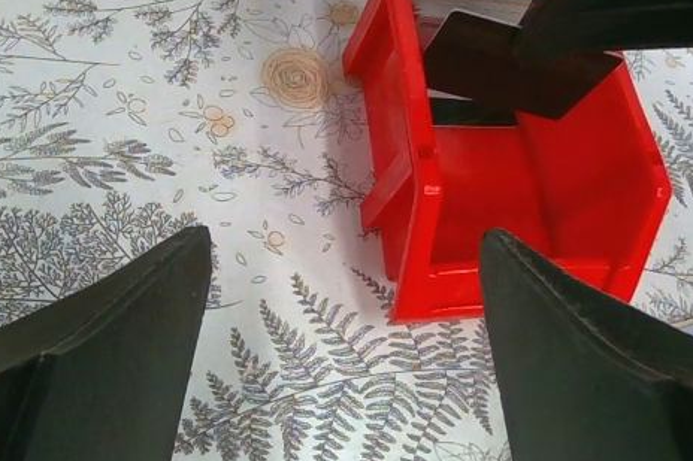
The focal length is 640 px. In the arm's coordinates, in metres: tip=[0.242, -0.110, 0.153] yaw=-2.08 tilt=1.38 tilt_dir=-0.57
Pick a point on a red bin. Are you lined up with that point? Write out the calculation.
Red bin: at (560, 181)
Going straight down, the gripper lands at: (258, 364)
Offset right in the image ≈ 0.152 m
Offset up in the image ≈ 0.100 m
Image right, in the arm's axes = (cos(yaw), sin(yaw)) = (cos(-2.08), sin(-2.08)) = (-0.487, -0.873)
Image up, in the arm's axes = (-sin(yaw), cos(yaw)) = (0.873, -0.487)
Move = offset right × image right + offset up × image up = 0.152 × (-0.487, -0.873) + 0.100 × (0.873, -0.487) = (0.013, -0.181) m
New position = tip + move = (0.242, -0.110) + (0.013, -0.181) = (0.255, -0.291) m
Length of the move = √(0.013² + (-0.181)²) = 0.181 m
Lined up (within 0.02 m)? 0.181 ≥ 0.02, so no
